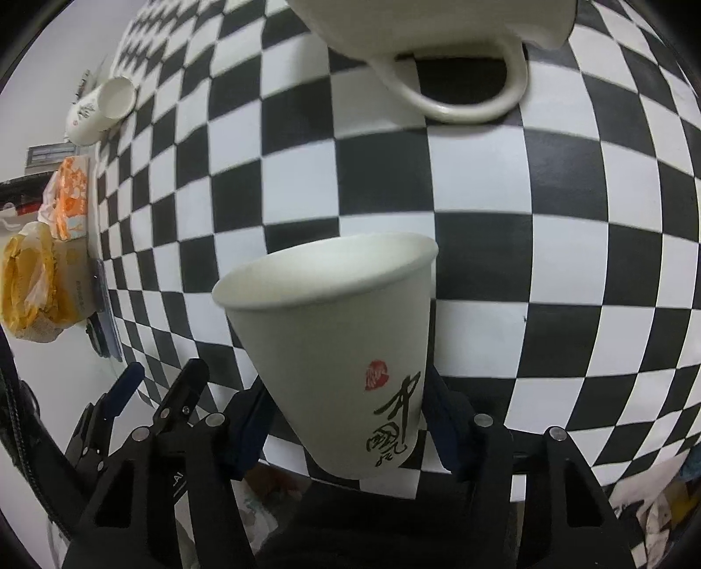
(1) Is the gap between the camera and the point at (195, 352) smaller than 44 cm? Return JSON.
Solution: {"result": true}
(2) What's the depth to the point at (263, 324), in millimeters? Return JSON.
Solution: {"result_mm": 67}
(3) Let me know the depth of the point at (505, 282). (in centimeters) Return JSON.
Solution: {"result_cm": 10.3}
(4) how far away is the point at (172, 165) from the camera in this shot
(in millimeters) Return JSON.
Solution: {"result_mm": 152}
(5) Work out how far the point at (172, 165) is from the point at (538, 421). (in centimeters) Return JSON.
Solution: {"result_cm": 29.1}
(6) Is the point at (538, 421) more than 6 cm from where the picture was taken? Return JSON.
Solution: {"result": true}
